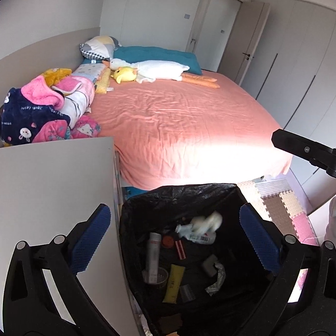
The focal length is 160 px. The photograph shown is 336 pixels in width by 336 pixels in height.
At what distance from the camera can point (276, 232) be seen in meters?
0.07

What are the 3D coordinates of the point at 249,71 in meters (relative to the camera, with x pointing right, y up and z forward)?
(1.354, 1.627, 2.066)

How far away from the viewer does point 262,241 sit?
0.232 ft

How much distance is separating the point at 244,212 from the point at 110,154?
0.28 m

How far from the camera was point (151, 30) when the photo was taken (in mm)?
1870

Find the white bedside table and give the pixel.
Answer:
(33, 181)

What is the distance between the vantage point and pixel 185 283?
1.323 feet

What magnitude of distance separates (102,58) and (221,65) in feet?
8.16

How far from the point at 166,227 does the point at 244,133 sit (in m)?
0.84

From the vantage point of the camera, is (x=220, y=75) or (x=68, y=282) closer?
(x=68, y=282)

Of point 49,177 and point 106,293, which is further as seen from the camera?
point 49,177

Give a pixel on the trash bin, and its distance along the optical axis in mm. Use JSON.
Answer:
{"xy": [134, 207], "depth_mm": 362}

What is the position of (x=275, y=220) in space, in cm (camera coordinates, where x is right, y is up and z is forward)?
(94.1, -46.9, 112.3)

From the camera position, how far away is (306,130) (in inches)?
53.77

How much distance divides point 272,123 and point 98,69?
5.419 feet

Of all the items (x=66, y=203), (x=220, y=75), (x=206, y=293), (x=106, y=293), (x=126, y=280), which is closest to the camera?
(x=106, y=293)

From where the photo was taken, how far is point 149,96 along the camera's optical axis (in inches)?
42.77

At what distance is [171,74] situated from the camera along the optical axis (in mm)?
1323

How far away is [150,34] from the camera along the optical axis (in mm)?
1931
